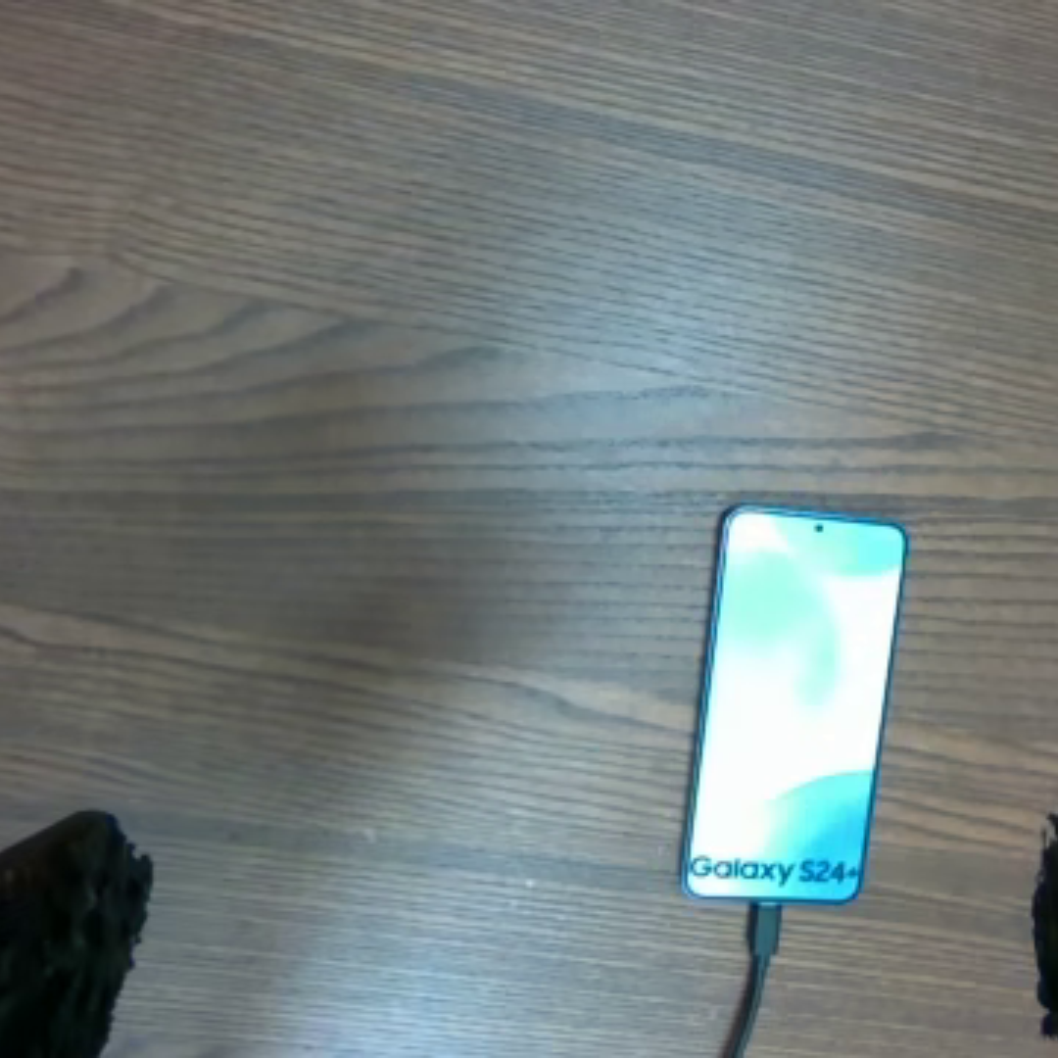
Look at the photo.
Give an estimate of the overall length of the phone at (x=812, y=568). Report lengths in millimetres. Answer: 158
